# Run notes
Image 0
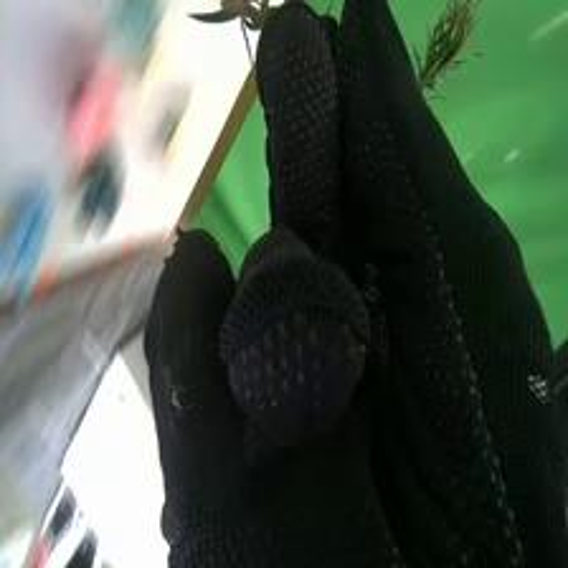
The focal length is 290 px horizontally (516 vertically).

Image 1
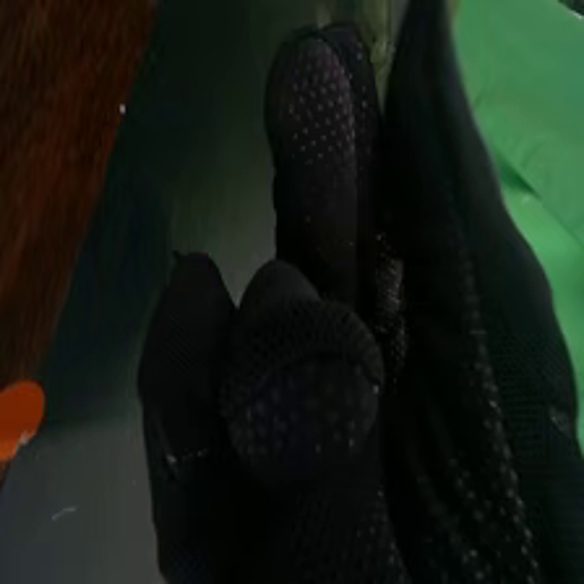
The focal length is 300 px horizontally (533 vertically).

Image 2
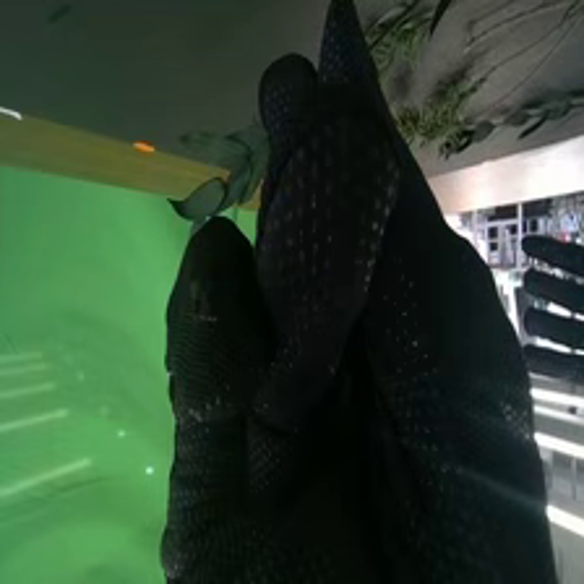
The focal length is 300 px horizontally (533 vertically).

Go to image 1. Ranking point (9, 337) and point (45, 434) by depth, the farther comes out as point (45, 434).
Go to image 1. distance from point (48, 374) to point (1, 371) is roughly 0.018 meters
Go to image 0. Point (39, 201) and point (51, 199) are 0.014 meters apart.
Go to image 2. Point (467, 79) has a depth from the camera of 0.189 meters.
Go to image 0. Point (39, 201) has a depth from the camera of 0.267 meters.
